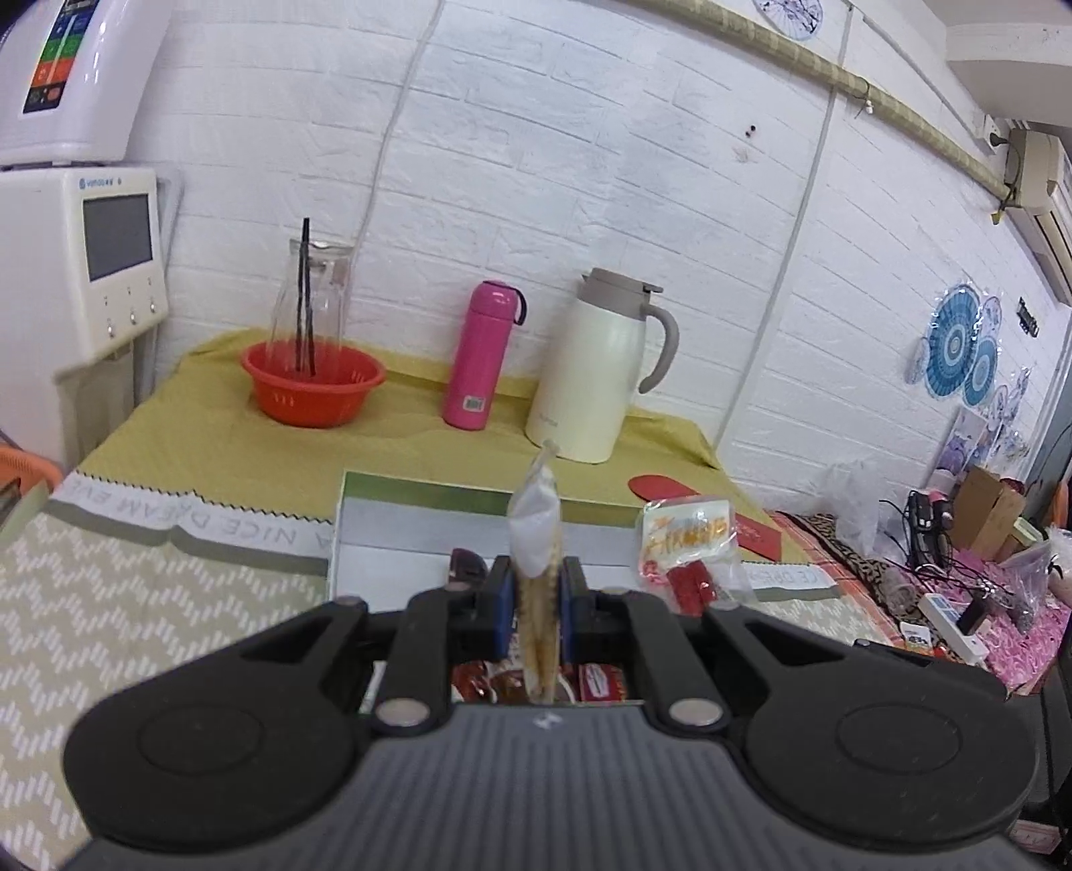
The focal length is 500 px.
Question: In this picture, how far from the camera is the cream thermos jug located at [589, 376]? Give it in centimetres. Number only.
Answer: 65.2

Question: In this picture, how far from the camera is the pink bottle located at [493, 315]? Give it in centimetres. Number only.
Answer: 62.3

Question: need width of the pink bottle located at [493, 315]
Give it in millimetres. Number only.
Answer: 61

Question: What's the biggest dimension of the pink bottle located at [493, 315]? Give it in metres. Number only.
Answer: 0.201

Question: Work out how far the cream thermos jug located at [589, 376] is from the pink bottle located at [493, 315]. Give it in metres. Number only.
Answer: 0.148

